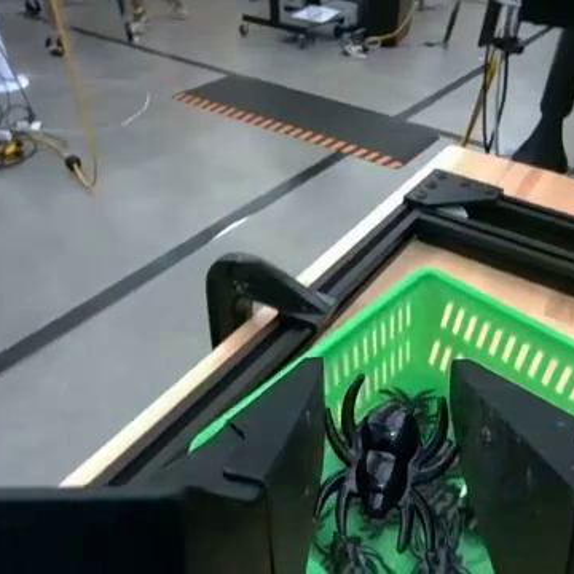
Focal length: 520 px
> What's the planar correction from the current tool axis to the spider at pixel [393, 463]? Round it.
right 1 cm; down 9 cm
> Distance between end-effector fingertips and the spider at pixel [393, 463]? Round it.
13 cm
